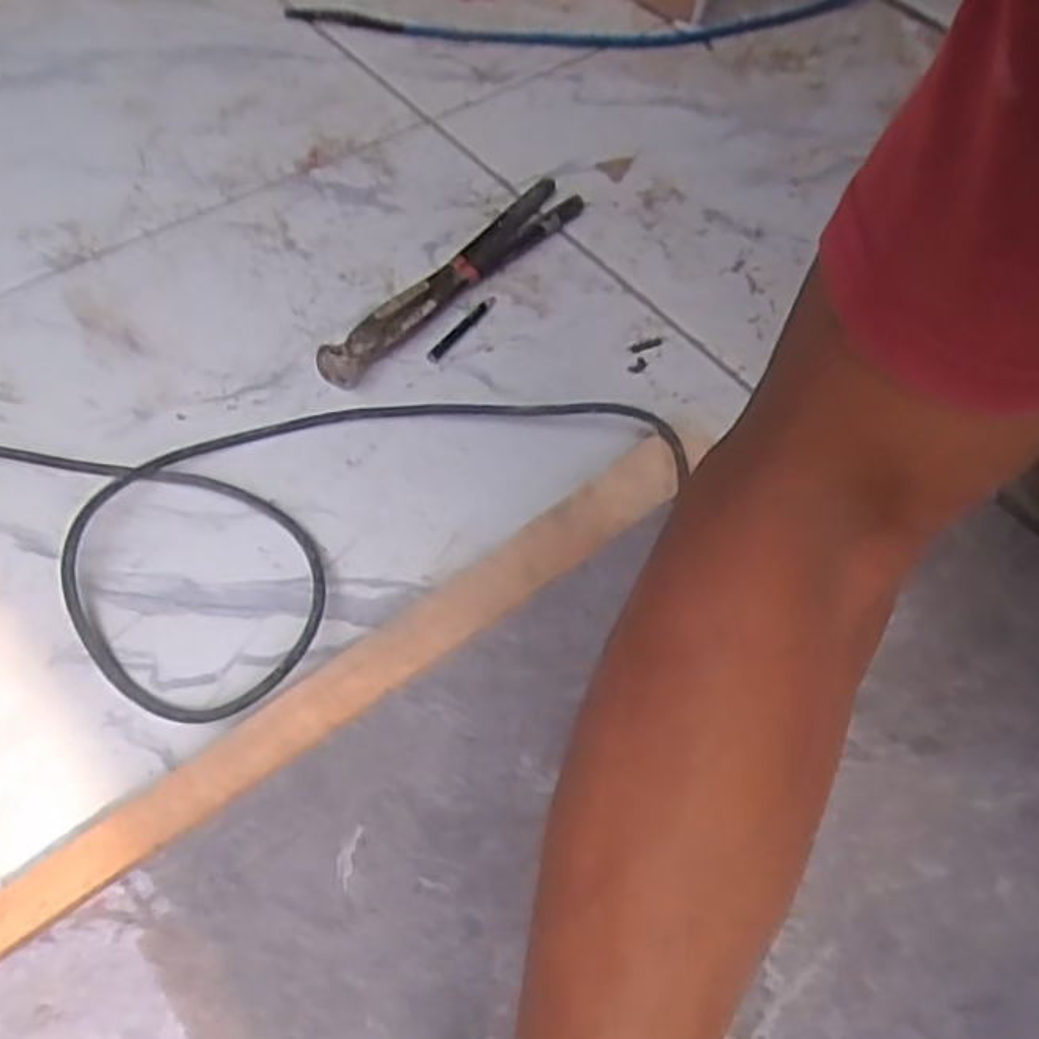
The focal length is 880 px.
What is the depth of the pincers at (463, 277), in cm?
62.2
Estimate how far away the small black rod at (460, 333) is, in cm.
59.6
